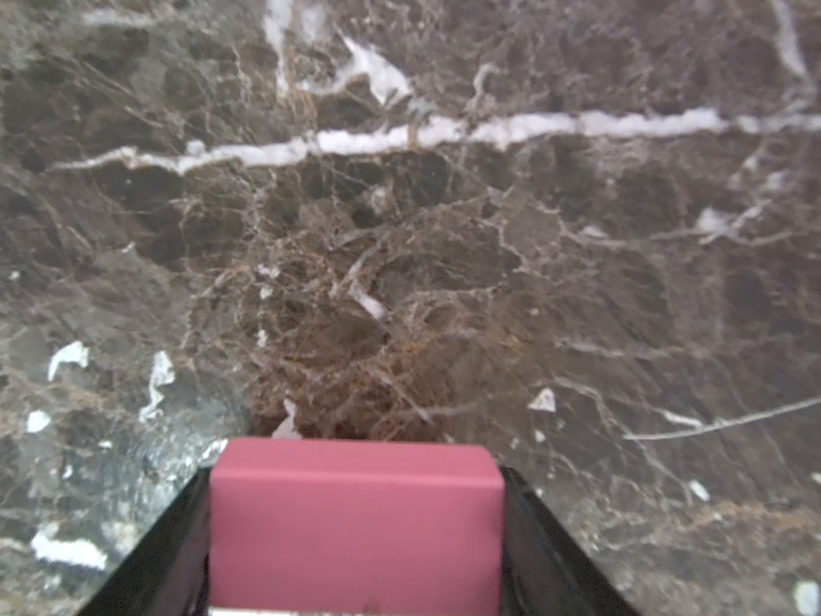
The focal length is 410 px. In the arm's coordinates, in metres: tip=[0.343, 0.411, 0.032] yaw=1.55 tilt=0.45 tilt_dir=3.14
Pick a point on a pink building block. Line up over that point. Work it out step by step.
Pink building block: at (355, 533)
Going straight down, the gripper lands at: (355, 492)
Offset right in the image ≈ 0.000 m
Offset up in the image ≈ -0.002 m
Image right, in the arm's axes = (cos(yaw), sin(yaw)) = (cos(1.55), sin(1.55)) = (0.021, 1.000)
Image up, in the arm's axes = (-sin(yaw), cos(yaw)) = (-1.000, 0.021)
Move = offset right × image right + offset up × image up = 0.000 × (0.021, 1.000) + (-0.002) × (-1.000, 0.021) = (0.002, 0.000) m
Goal = tip + move = (0.343, 0.411) + (0.002, 0.000) = (0.345, 0.411) m
Distance to move = √(0.002² + 0.000²) = 0.002 m
Lined up already (within 0.02 m)? 0.002 < 0.02, so yes
